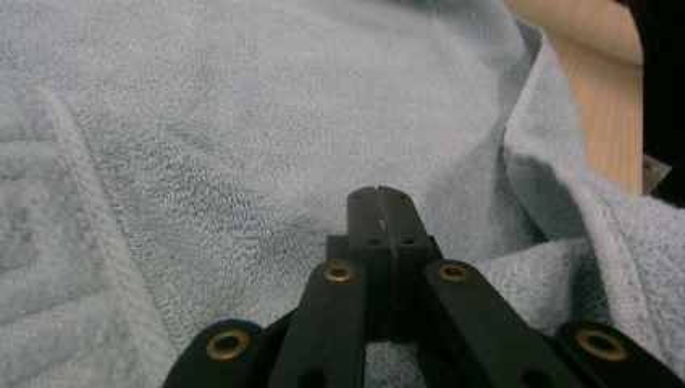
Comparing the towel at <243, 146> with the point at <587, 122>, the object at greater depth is the point at <587, 122>.
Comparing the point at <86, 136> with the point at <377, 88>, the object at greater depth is the point at <377, 88>.
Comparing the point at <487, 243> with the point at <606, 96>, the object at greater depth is the point at <606, 96>.
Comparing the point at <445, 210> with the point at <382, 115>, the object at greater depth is the point at <382, 115>.
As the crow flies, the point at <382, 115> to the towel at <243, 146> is 0.080 m.
